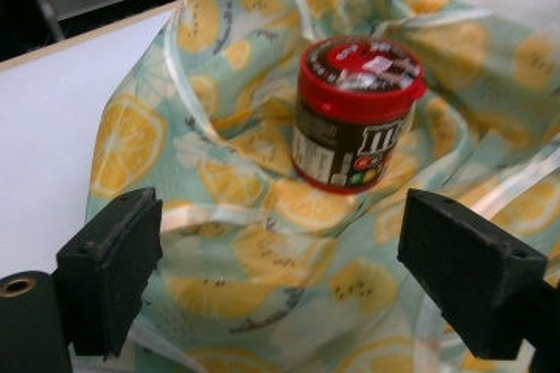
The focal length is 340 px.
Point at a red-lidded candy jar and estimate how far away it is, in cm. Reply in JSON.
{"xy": [352, 114], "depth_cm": 16.8}
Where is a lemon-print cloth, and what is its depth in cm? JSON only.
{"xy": [248, 286], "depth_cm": 11.1}
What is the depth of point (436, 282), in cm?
8.1
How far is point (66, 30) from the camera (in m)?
1.527
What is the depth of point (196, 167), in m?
0.140
